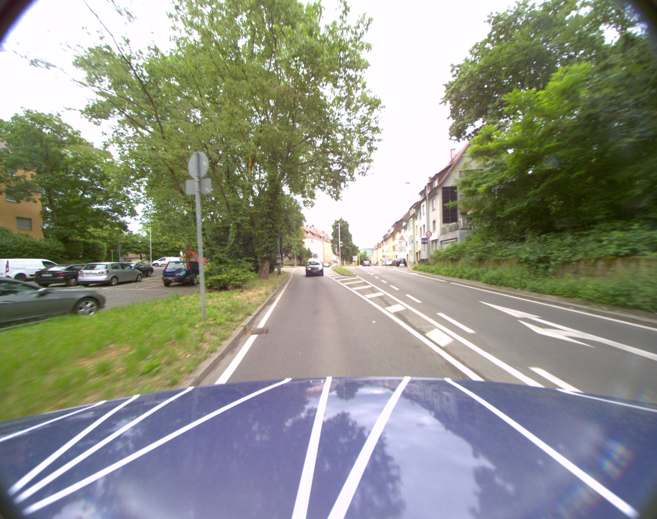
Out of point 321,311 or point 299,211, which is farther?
point 299,211

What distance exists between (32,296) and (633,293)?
48.3 feet

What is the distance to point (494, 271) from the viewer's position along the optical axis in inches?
481

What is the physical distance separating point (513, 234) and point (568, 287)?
6.47m

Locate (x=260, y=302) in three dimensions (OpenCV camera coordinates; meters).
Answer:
(-2.54, 1.48, 8.44)

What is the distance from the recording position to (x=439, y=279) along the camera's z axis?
1456 centimetres

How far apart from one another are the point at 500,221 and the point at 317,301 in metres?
14.4

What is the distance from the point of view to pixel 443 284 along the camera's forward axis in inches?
500

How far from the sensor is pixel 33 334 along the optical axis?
4.86 meters

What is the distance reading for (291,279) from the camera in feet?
62.8

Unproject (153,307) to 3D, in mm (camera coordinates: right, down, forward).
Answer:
(-5818, 1493, 7632)

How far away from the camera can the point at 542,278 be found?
871 cm

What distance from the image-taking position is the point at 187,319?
579 cm

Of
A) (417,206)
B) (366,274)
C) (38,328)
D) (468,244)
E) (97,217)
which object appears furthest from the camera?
(417,206)

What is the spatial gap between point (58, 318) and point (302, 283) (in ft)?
36.4

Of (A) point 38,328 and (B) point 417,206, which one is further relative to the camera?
(B) point 417,206

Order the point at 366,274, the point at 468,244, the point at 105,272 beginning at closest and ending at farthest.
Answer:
the point at 105,272 < the point at 468,244 < the point at 366,274

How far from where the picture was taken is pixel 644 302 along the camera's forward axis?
214 inches

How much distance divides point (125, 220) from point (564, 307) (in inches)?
1613

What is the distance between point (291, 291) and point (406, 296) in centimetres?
577

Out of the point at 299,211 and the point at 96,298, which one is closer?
the point at 96,298

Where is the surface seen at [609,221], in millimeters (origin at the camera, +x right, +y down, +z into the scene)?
(11050, -1585, 9103)

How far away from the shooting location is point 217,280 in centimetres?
961
